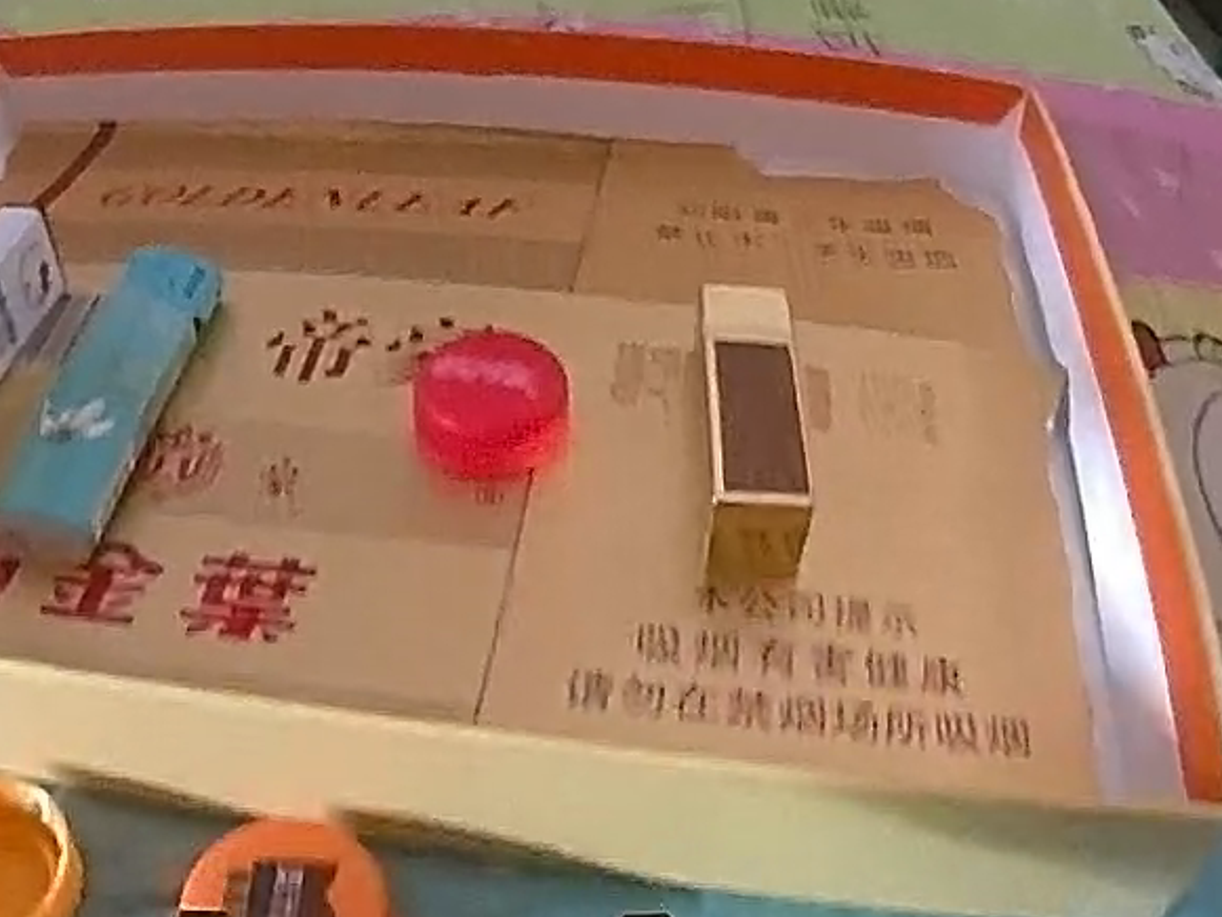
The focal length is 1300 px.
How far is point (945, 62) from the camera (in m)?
0.387
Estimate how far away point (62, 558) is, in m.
0.235
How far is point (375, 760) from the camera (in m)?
0.176
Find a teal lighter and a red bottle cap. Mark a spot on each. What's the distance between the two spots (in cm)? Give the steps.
Teal lighter: pixel (66, 478), depth ≈ 23.6 cm
Red bottle cap: pixel (486, 394), depth ≈ 24.1 cm
Offset in the image plane ≈ 8.0 cm
Depth offset = 24.1 - 23.6 = 0.5 cm
Straight-line distance = √(offset in the image plane² + depth offset²) = √(8.0² + 0.5²) = 8.0 cm
